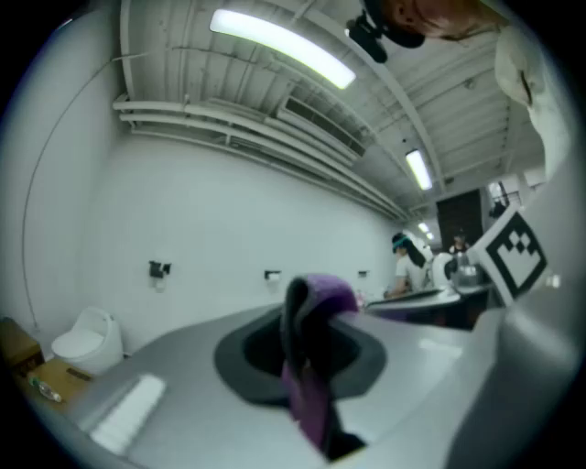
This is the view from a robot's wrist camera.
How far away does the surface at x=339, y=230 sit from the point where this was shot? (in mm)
Roughly 2213mm
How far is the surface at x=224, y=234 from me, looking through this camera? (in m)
Roughly 1.314m
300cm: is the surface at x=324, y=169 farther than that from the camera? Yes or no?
No
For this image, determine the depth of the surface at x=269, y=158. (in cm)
Roughly 169.2cm
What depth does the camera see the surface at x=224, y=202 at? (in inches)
Roughly 53.8in
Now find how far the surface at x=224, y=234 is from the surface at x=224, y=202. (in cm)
Roughly 34.2cm
